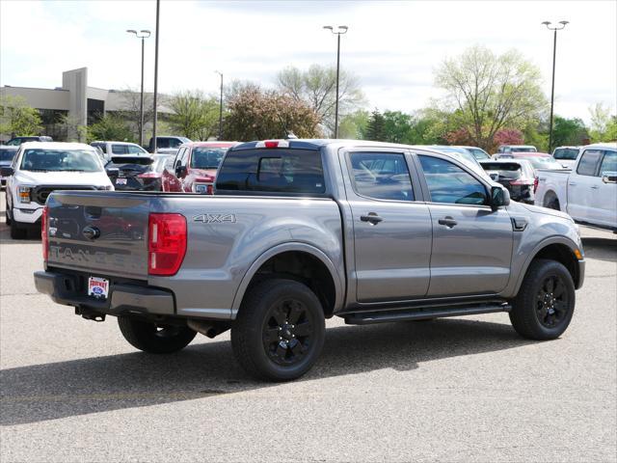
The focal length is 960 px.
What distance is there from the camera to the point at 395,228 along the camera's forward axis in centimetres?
793

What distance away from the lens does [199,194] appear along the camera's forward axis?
7.00 m

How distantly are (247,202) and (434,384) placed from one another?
6.50 feet

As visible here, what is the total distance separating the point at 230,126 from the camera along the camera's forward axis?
183ft

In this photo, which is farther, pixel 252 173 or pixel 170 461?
pixel 252 173

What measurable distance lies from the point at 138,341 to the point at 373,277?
6.84ft

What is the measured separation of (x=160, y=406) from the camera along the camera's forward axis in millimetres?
6484

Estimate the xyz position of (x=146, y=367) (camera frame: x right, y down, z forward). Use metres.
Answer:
(-1.31, 1.10, 7.72)

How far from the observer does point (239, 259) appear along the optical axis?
22.6ft

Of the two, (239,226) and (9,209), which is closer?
(239,226)

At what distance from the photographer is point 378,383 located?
7.29 meters

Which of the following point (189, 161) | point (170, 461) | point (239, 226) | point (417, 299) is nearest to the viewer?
point (170, 461)

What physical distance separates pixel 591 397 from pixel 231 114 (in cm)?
4987

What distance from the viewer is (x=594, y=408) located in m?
6.67

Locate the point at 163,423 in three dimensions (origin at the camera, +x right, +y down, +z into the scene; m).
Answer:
(-0.91, 1.21, 6.02)

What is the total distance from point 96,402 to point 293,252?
1892mm

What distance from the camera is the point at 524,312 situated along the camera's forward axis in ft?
29.5

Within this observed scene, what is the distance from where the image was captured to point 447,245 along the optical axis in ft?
27.3

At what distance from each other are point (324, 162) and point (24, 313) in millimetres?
4164

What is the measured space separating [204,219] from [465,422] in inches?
88.0

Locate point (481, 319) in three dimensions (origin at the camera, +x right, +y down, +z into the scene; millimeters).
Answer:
(1901, 969, 10531)

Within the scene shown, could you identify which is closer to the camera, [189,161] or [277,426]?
[277,426]

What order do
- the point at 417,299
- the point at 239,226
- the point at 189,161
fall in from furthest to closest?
the point at 189,161, the point at 417,299, the point at 239,226
